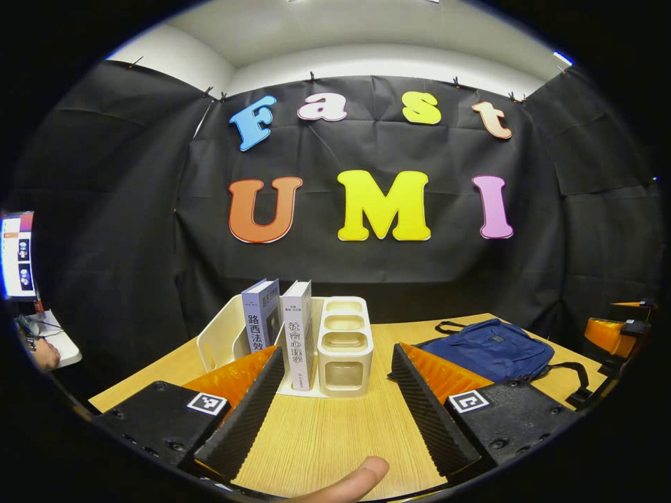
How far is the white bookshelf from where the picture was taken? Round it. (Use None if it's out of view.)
Maybe 0.33 m.
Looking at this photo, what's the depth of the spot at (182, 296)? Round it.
It's roughly 0.78 m from the lens.
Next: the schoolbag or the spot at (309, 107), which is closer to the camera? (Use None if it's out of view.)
It looks like the schoolbag is nearer.
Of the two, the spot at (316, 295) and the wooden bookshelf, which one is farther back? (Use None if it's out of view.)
None
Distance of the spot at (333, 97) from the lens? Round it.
0.80 m.
